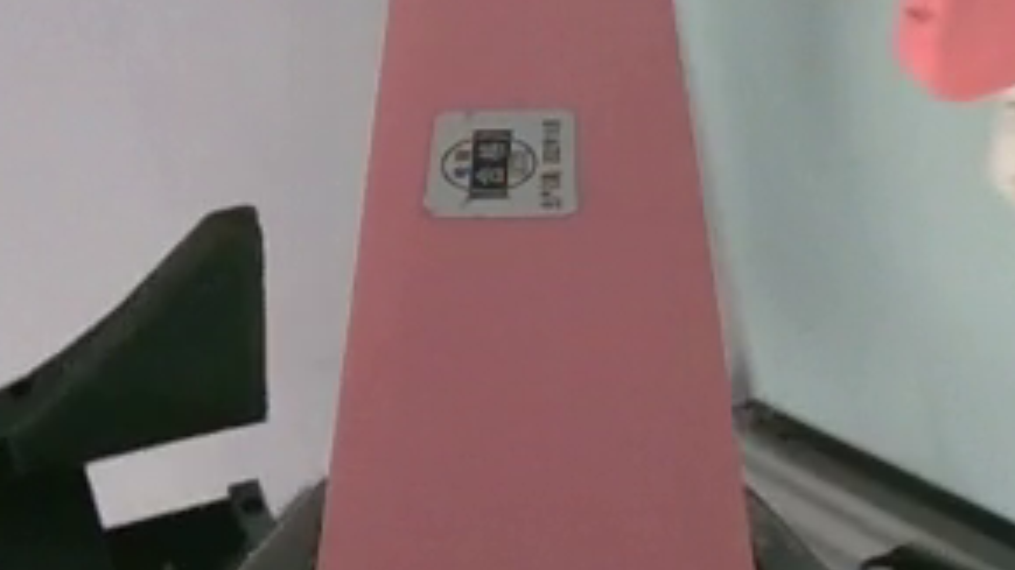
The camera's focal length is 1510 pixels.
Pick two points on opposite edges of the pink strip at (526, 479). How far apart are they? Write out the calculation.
Actual span ≈ 3.1 cm
Edges: (330, 479), (740, 479)
Span in the image = 740 − 330 = 410 px
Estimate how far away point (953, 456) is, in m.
0.699
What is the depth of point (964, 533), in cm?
70.3
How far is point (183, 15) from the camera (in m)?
0.803
